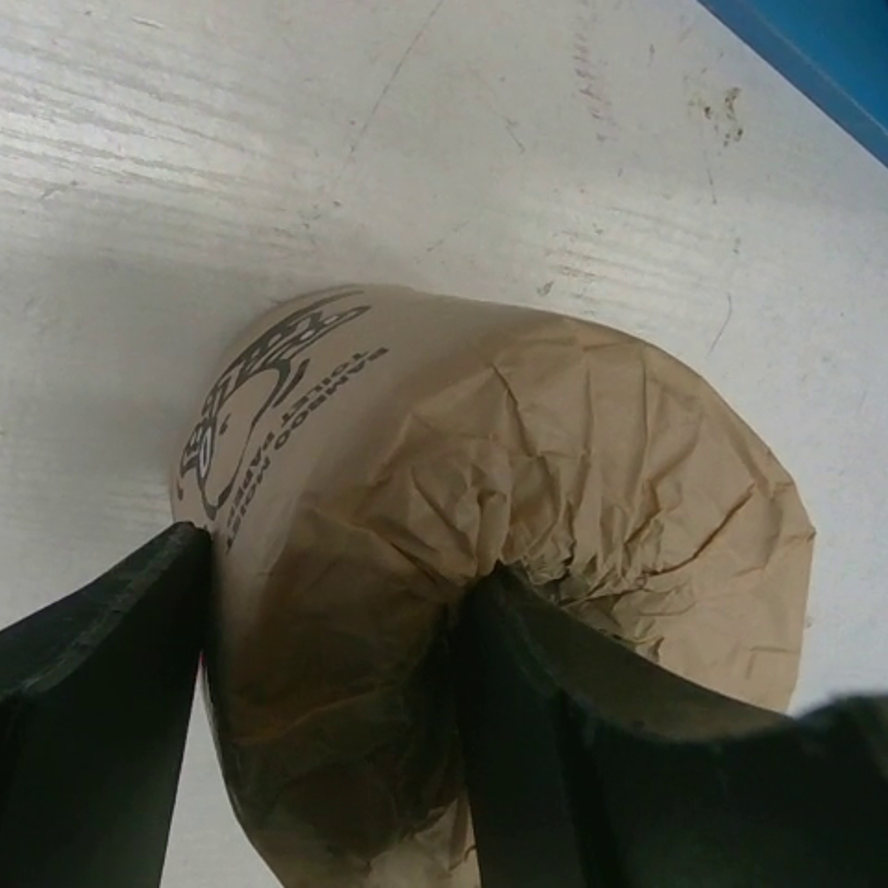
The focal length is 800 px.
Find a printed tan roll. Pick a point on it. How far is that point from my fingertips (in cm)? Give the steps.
Where the fingertips would meet: pixel (323, 545), depth ≈ 14.9 cm
Printed tan roll: pixel (439, 435), depth ≈ 11.4 cm
Ahead = object depth - fingertip depth = 11.4 - 14.9 = -3.5 cm
Right of the fingertips ≈ 1.8 cm
Down from the fingertips ≈ -2.0 cm
Straight-line distance = √(ahead² + right² + down²) = √((-3.5)² + 1.8² + (-2.0)²) = 4.4 cm
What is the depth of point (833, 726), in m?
0.033
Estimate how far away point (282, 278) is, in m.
0.212
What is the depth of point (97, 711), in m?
0.085
